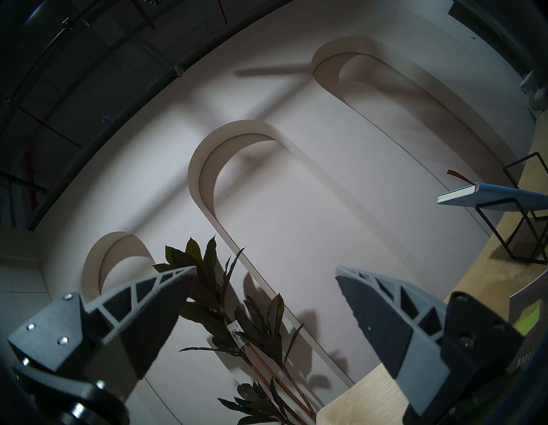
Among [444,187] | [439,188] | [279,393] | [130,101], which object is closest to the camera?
[279,393]

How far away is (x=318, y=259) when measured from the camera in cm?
142.3

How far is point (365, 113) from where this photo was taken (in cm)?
162.0

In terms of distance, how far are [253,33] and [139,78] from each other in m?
1.317

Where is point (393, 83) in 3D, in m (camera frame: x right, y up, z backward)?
(1.106, 1.129, -1.642)

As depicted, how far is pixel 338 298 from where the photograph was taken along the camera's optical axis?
4.414ft

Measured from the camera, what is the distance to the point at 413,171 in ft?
4.147

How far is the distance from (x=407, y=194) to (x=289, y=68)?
4.392ft

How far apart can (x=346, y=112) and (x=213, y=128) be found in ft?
3.313

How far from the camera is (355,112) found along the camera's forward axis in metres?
1.422

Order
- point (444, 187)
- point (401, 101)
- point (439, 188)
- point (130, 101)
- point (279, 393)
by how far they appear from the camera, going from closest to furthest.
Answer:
point (279, 393) → point (439, 188) → point (444, 187) → point (401, 101) → point (130, 101)

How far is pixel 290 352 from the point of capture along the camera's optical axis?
3.752 ft

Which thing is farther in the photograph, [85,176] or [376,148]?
[85,176]

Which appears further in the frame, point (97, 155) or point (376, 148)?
point (97, 155)

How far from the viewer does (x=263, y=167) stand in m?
1.643

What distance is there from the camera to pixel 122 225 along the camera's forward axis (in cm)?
152.2

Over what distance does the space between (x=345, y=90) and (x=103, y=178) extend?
89.15 inches

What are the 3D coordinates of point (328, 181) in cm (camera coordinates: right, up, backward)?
(41.6, 20.5, -142.8)

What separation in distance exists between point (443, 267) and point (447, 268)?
0.080 feet

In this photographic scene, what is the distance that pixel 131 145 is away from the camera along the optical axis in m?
1.693

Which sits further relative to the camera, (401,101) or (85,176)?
(85,176)

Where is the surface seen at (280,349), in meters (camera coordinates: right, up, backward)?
(0.061, -0.727, -1.026)

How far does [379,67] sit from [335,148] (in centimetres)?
111.6
